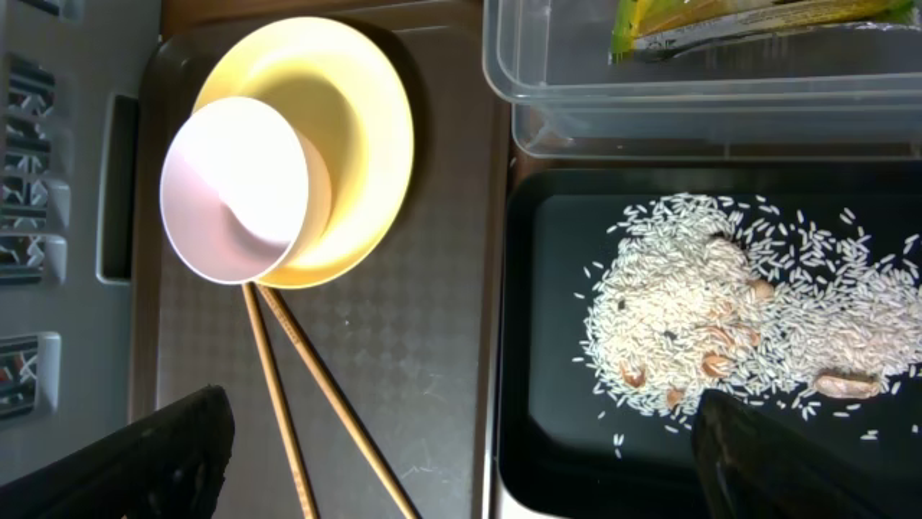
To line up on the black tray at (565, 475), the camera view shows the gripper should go down.
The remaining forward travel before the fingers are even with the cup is 267 mm.
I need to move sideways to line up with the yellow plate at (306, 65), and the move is 110 mm to the left.
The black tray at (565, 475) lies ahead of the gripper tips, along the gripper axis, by 130 mm.
